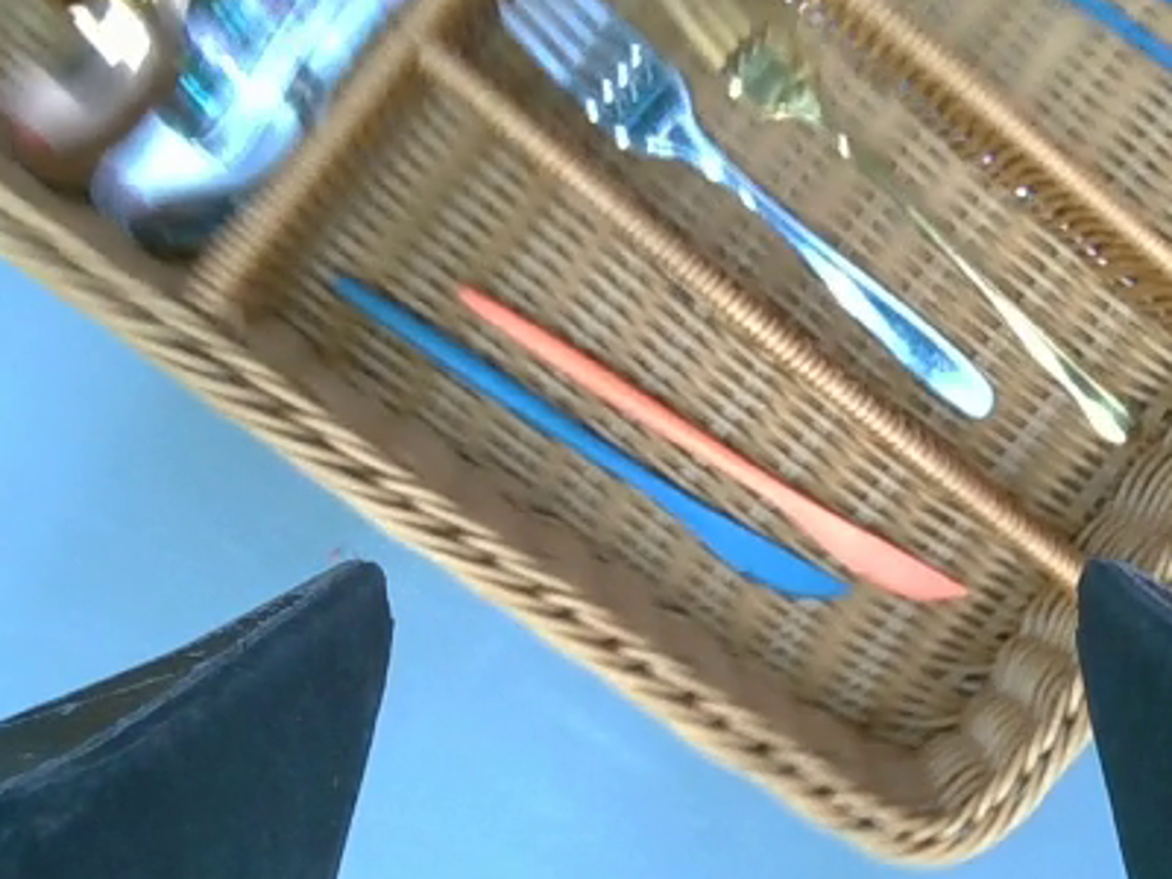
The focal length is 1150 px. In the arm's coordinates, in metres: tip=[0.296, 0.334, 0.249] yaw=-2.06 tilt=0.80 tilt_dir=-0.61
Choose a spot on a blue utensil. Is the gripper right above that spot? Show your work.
Blue utensil: pixel (757, 558)
Where the gripper would land: (655, 437)
Gap right in the image ≈ 0.033 m
Gap up in the image ≈ -0.040 m
Image right, in the arm's axes = (cos(yaw), sin(yaw)) = (cos(-2.06), sin(-2.06)) = (-0.470, -0.883)
Image up, in the arm's axes = (-sin(yaw), cos(yaw)) = (0.883, -0.470)
Move = gap right × image right + gap up × image up = 0.033 × (-0.470, -0.883) + (-0.040) × (0.883, -0.470) = (-0.051, -0.010) m
New position = tip + move = (0.296, 0.334) + (-0.051, -0.010) = (0.245, 0.324) m
Length of the move = √((-0.051)² + (-0.010)²) = 0.052 m
Lined up (within 0.02 m)? 0.052 ≥ 0.02, so no
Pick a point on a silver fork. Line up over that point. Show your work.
Silver fork: pixel (634, 95)
Where the gripper would land: (655, 437)
Gap right in the image ≈ -0.008 m
Gap up in the image ≈ 0.104 m
Image right, in the arm's axes = (cos(yaw), sin(yaw)) = (cos(-2.06), sin(-2.06)) = (-0.470, -0.883)
Image up, in the arm's axes = (-sin(yaw), cos(yaw)) = (0.883, -0.470)
Move = gap right × image right + gap up × image up = -0.008 × (-0.470, -0.883) + 0.104 × (0.883, -0.470) = (0.096, -0.042) m
New position = tip + move = (0.296, 0.334) + (0.096, -0.042) = (0.392, 0.292) m
Length of the move = √(0.096² + (-0.042)²) = 0.105 m
Lined up already (within 0.02 m)? 0.105 ≥ 0.02, so no
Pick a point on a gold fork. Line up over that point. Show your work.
Gold fork: pixel (766, 68)
Where the gripper would land: (655, 437)
Gap right in the image ≈ 0.033 m
Gap up in the image ≈ 0.114 m
Image right, in the arm's axes = (cos(yaw), sin(yaw)) = (cos(-2.06), sin(-2.06)) = (-0.470, -0.883)
Image up, in the arm's axes = (-sin(yaw), cos(yaw)) = (0.883, -0.470)
Move = gap right × image right + gap up × image up = 0.033 × (-0.470, -0.883) + 0.114 × (0.883, -0.470) = (0.085, -0.083) m
New position = tip + move = (0.296, 0.334) + (0.085, -0.083) = (0.381, 0.251) m
Length of the move = √(0.085² + (-0.083)²) = 0.119 m
Lined up already (within 0.02 m)? 0.119 ≥ 0.02, so no
